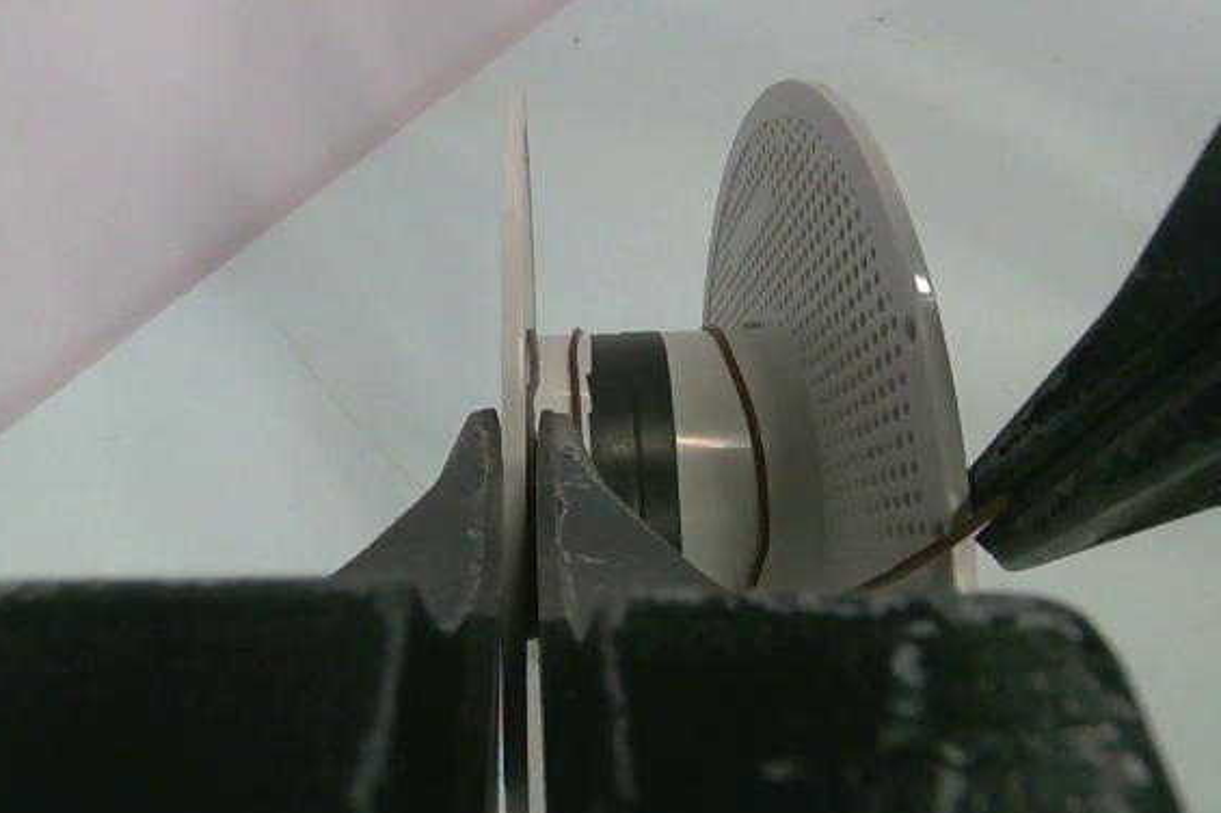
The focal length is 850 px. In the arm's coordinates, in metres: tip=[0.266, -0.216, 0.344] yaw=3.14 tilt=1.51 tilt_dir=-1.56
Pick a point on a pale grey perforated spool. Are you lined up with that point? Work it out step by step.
Pale grey perforated spool: at (815, 260)
Spot straight below the gripper: (522, 422)
Offset right in the picture ≈ 0.058 m
Offset up in the picture ≈ 0.042 m
Picture right, in the arm's axes = (cos(yaw), sin(yaw)) = (cos(3.14), sin(3.14)) = (-1.000, 0.002)
Picture up, in the arm's axes = (-sin(yaw), cos(yaw)) = (-0.002, -1.000)
Move = offset right × picture right + offset up × picture up = 0.058 × (-1.000, 0.002) + 0.042 × (-0.002, -1.000) = (-0.058, -0.042) m
New position = tip + move = (0.266, -0.216) + (-0.058, -0.042) = (0.208, -0.258) m
Length of the move = √((-0.058)² + (-0.042)²) = 0.072 m
Lined up (within 0.02 m)? 0.072 ≥ 0.02, so no
